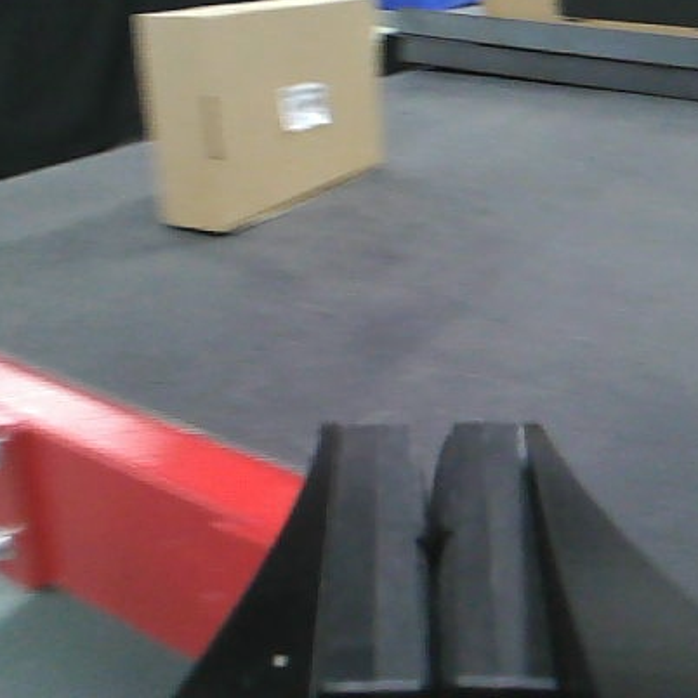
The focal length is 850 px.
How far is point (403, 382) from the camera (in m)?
0.43
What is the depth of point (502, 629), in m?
0.08
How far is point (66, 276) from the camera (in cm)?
53.4
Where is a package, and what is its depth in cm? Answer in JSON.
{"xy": [259, 91], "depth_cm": 59.6}
